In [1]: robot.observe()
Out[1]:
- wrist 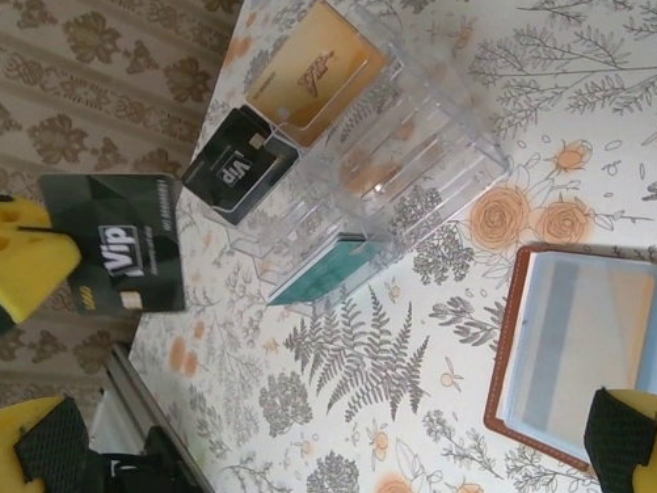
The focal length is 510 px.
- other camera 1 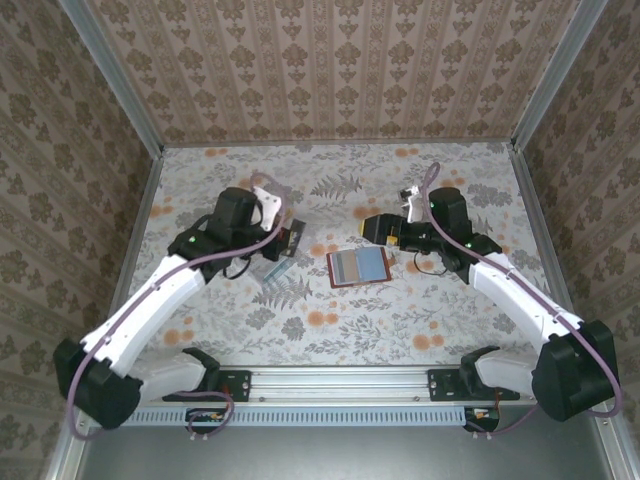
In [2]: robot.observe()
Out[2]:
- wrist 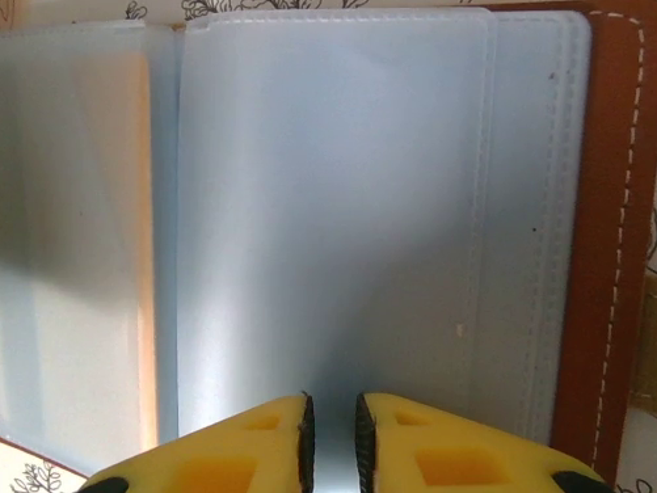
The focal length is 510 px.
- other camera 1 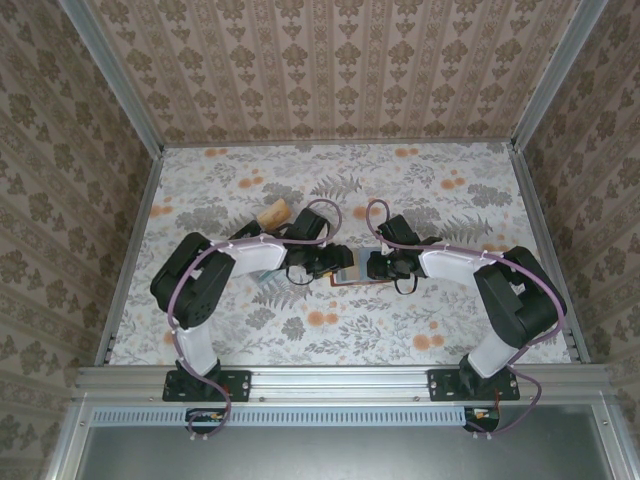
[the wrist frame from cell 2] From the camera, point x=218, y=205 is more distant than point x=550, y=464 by three centimetres.
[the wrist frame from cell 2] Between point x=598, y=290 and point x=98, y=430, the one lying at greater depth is point x=98, y=430.
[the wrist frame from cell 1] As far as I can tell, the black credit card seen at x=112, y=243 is twenty-three centimetres from the camera.
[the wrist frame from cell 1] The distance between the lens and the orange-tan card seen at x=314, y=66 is thirty-three centimetres.
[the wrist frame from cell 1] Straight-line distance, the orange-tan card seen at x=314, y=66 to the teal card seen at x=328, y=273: fifteen centimetres.
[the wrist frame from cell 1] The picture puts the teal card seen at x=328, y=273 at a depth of thirty-eight centimetres.
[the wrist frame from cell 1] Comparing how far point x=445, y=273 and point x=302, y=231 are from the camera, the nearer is point x=445, y=273.
